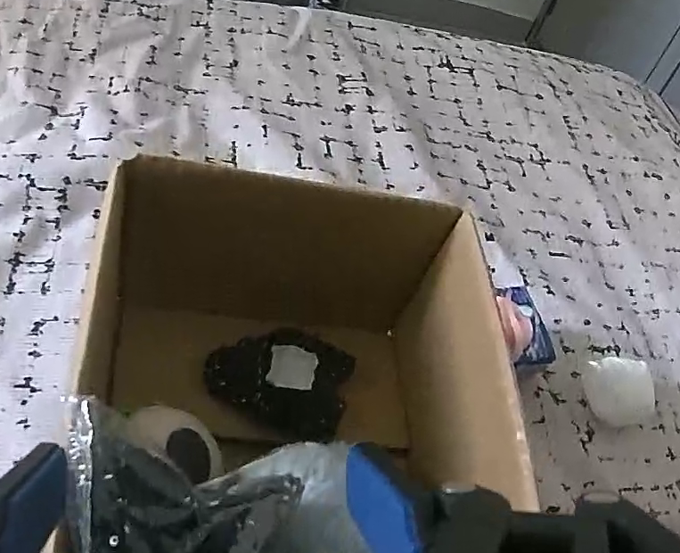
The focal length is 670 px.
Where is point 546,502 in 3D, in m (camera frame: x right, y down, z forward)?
(0.112, 0.115, 0.322)

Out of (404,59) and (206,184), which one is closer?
(206,184)

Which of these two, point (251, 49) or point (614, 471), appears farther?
point (251, 49)

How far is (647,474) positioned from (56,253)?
0.373 m

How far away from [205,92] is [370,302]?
232mm

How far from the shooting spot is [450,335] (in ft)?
0.951

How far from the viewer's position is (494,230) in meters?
0.460

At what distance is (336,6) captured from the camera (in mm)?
1376

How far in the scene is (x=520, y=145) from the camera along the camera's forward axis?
540 millimetres

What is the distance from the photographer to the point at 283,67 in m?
0.508

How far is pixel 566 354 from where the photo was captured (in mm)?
413

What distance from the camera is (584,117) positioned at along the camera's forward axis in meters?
0.578

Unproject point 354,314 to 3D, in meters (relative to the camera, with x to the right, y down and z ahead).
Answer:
(0.007, 0.019, 0.336)

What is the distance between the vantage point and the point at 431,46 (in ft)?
1.913

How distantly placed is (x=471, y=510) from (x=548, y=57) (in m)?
0.652

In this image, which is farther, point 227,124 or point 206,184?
point 227,124

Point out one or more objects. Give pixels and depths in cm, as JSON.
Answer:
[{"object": "black pouch", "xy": [278, 380], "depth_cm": 29.0}]

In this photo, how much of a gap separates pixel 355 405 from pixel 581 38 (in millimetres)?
1542
